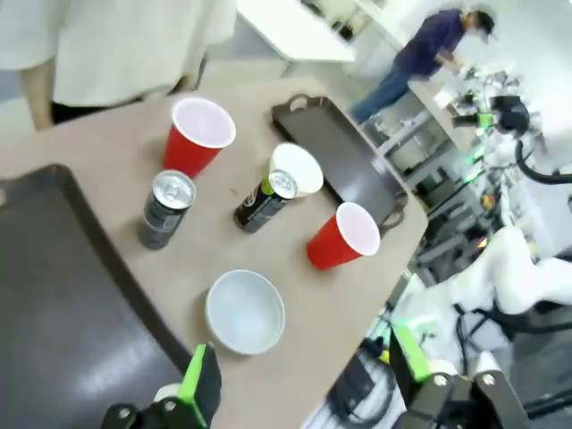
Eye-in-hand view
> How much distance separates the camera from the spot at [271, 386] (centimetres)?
42.9 centimetres.
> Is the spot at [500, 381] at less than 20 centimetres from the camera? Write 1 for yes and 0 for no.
1
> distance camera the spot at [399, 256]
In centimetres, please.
74.0 centimetres.
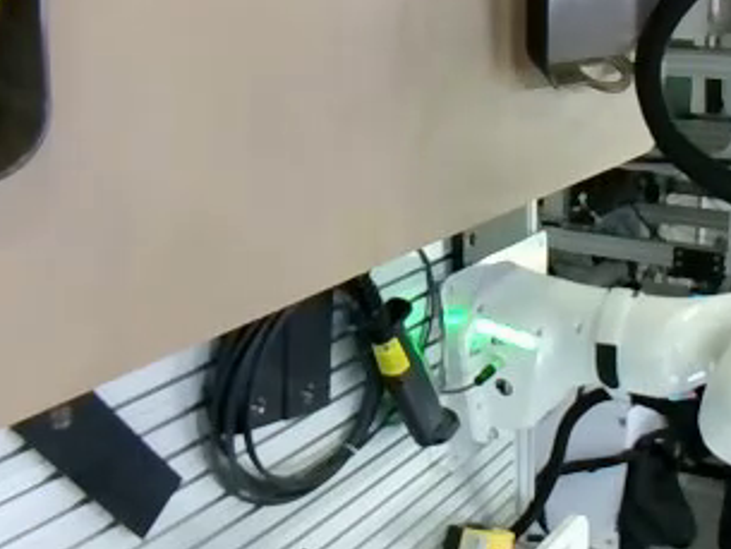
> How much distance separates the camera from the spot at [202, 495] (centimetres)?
70.7 centimetres.
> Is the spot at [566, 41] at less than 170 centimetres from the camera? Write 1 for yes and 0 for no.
1
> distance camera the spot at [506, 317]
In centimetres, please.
90.4 centimetres.
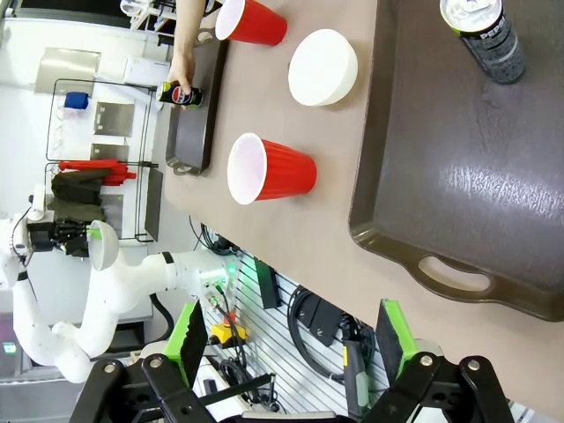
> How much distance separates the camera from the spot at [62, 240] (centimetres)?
59.6 centimetres.
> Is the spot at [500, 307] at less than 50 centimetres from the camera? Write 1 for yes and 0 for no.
1
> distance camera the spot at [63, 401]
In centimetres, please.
246.6 centimetres.
